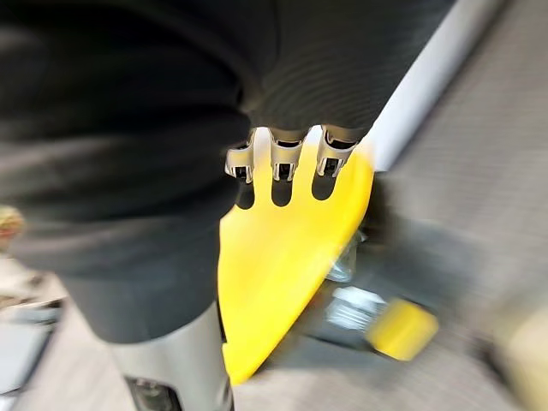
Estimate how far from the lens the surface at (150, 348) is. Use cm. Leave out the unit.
6.0

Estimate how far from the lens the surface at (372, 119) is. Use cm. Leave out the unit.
8.7

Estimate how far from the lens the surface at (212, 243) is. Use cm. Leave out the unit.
6.5

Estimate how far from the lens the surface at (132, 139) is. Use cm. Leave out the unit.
4.3

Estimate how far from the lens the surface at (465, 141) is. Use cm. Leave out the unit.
62.7

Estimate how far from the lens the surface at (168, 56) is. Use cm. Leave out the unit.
4.3

